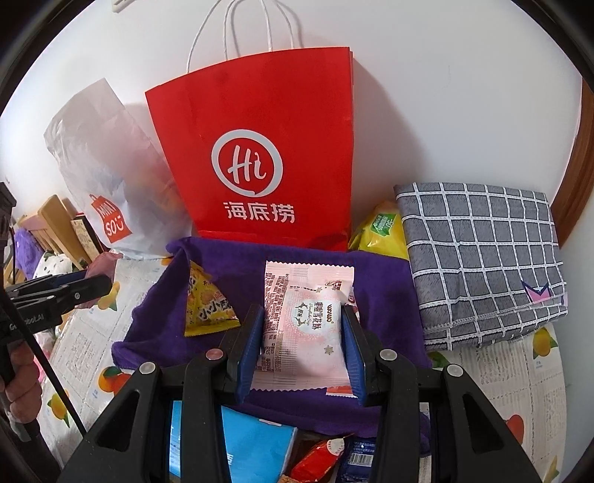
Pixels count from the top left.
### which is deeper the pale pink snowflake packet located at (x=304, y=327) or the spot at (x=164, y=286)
the spot at (x=164, y=286)

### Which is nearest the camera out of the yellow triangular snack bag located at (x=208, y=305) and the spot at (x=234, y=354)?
the spot at (x=234, y=354)

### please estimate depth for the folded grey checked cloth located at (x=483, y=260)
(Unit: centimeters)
24.1 centimeters

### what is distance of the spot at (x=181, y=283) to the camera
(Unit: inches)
11.9 inches

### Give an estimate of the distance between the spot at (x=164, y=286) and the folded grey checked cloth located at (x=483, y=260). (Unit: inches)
17.5 inches

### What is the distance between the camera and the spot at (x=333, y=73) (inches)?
5.8 inches

